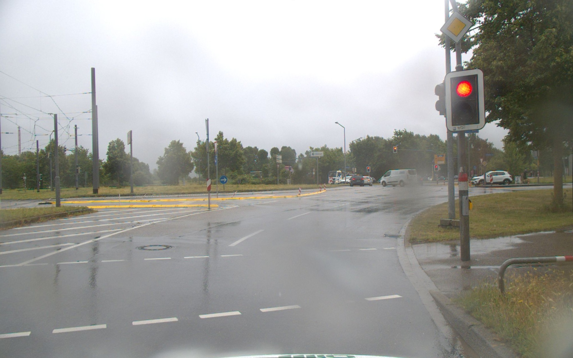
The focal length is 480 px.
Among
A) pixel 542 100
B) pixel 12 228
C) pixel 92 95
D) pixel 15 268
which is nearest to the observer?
pixel 15 268

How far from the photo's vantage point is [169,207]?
70.8 feet

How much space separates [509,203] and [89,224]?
17.2 m

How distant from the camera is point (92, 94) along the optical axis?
34.3 meters

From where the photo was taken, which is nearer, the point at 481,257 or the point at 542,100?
the point at 481,257

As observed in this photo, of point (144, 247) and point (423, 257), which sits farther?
point (144, 247)

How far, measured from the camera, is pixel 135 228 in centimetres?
1356

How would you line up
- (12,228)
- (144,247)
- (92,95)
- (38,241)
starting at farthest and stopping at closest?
(92,95), (12,228), (38,241), (144,247)

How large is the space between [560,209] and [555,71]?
5408 mm

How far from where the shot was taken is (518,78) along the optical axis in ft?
51.6

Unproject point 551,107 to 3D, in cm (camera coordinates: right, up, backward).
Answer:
(959, 239, -1773)

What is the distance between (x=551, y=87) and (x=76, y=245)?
13.5 metres

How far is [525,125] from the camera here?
2376cm

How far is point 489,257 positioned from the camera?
851 centimetres

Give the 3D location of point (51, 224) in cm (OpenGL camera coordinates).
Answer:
(-744, -144, -1495)

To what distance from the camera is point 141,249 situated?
978 cm

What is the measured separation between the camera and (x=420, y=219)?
48.0 feet

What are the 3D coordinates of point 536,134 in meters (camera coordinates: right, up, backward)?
(12.36, 2.02, -24.30)

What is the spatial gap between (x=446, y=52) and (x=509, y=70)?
367 inches

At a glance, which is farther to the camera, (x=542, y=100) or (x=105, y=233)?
(x=542, y=100)

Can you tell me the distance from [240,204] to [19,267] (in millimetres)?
15259

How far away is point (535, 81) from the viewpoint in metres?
14.7

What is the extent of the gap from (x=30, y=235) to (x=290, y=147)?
34447mm
